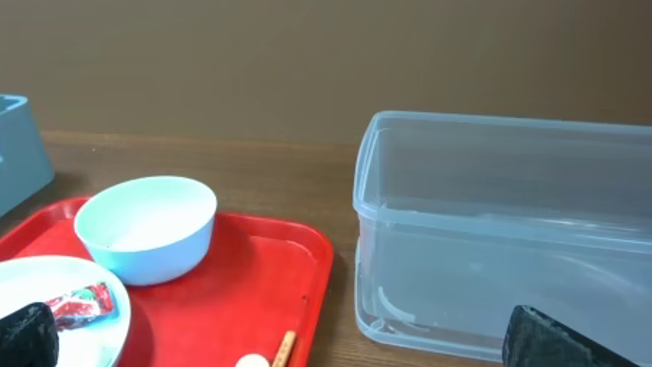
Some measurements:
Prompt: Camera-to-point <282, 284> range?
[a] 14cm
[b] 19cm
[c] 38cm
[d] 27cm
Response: c

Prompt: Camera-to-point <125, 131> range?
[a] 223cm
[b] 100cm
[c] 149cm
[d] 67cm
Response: d

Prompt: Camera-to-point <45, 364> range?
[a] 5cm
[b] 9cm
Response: b

